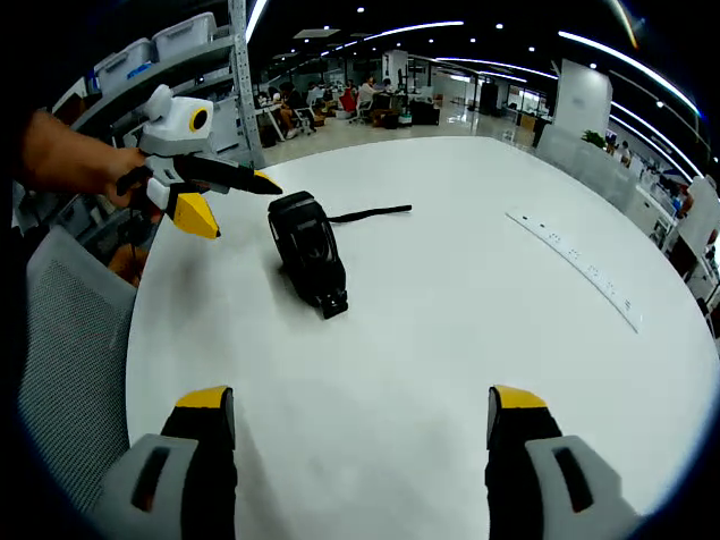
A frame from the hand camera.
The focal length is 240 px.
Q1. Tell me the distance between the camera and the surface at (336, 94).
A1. approx. 408.8 cm

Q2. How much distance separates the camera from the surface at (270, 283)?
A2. approx. 23.9 cm

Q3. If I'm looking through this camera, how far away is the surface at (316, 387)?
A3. approx. 16.0 cm

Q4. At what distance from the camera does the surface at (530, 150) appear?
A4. approx. 366.9 cm

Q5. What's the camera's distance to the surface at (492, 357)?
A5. approx. 16.6 cm

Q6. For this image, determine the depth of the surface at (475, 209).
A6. approx. 33.4 cm

